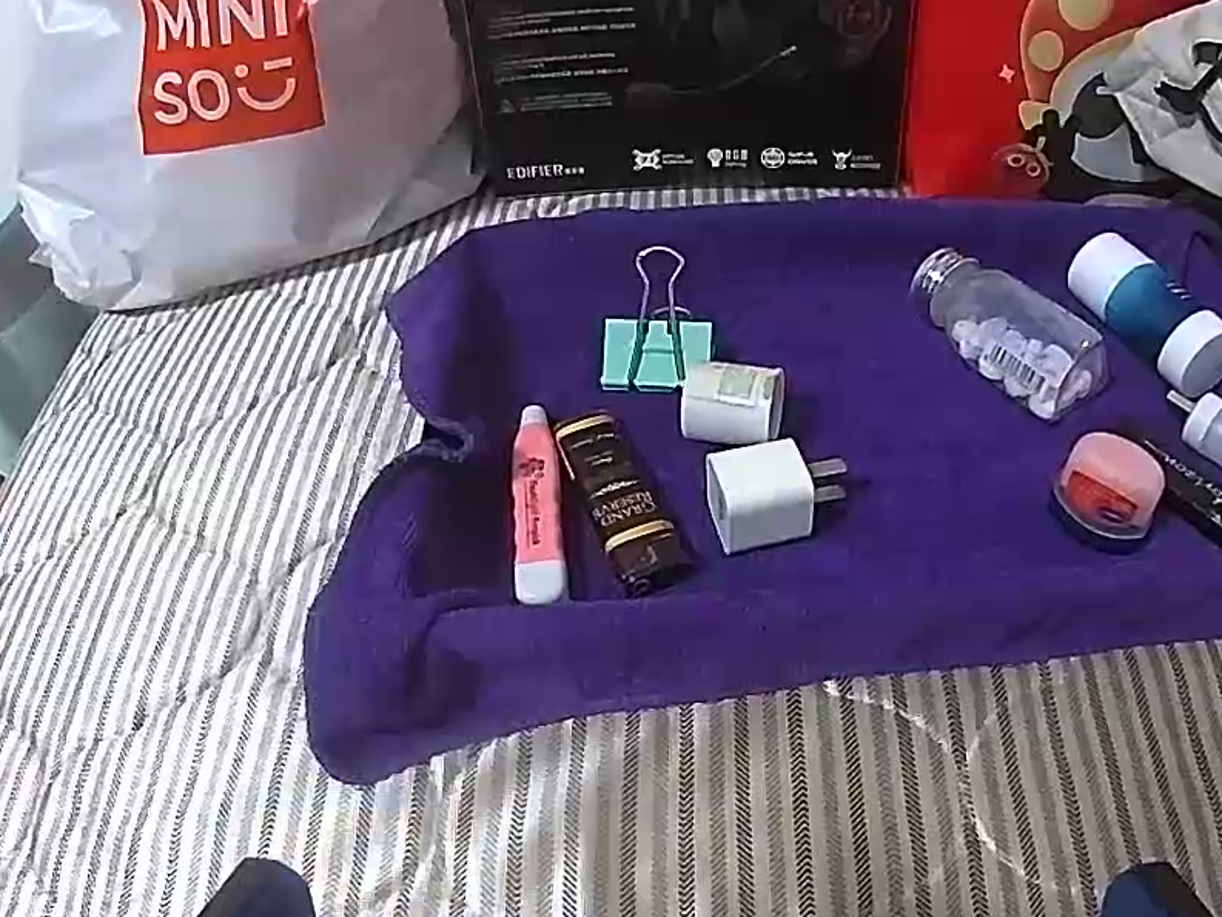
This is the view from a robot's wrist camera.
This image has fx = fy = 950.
Query: On a slide of this picture viewed from its printed side, which way from the small white cap at (1198, 352) is the white charger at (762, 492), right or left?
Options: left | right
Result: left
Query: Which side of the frame, right or left, would you cut away to lose the small white cap at (1198, 352) while keeping the white charger?
Options: right | left
Result: right
Query: Suppose the planner flips the frame vertically. Which side, left or right, holds the white Miniso bag at (247, 80)?
Options: right | left
Result: left
Query: Tearing strips off a print of this image starting at its bottom, which of the white charger or the small white cap at (1198, 352) is torn away first?
Options: the small white cap | the white charger
Result: the white charger
Query: If the photo is revealed on screen with an upward wipe, which of the white charger or the small white cap at (1198, 352) shows up first?
Options: the white charger | the small white cap
Result: the white charger
